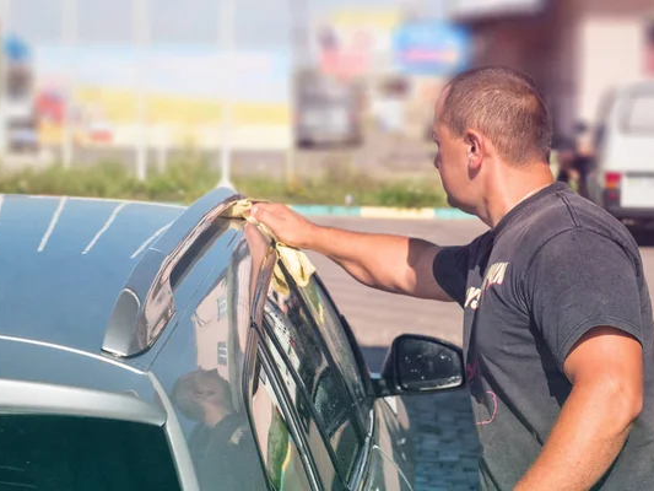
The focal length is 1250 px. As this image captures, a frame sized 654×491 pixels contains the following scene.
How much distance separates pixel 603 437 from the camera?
2194mm

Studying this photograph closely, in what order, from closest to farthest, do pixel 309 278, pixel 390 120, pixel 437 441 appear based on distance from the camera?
pixel 309 278
pixel 437 441
pixel 390 120

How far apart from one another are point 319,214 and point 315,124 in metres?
30.9

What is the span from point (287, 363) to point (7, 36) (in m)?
16.7

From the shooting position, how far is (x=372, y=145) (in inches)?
1469

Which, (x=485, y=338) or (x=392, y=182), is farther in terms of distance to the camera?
(x=392, y=182)

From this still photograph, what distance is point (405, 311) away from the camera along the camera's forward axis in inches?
235

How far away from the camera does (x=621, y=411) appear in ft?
7.17

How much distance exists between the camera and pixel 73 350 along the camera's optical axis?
5.81ft

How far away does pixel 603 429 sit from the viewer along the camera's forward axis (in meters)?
2.19

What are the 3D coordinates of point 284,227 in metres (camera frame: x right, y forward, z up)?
(-0.11, 3.10, 0.04)

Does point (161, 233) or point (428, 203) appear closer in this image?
point (161, 233)

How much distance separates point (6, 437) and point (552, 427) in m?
1.03

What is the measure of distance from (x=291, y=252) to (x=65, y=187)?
7.40 meters

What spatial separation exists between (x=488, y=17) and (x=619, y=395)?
1670 inches

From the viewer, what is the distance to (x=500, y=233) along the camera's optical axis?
8.21 feet

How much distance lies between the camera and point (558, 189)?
2.49 metres

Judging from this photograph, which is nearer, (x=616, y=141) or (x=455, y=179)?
(x=455, y=179)

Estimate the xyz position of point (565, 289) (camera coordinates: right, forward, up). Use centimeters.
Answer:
(43, 225, -8)

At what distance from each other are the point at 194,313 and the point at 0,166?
39.4 feet

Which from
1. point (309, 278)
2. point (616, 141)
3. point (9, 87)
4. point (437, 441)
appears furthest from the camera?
point (9, 87)

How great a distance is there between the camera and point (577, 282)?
88.2 inches

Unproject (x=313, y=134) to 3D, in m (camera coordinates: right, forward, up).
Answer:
(-0.40, 36.66, 3.25)
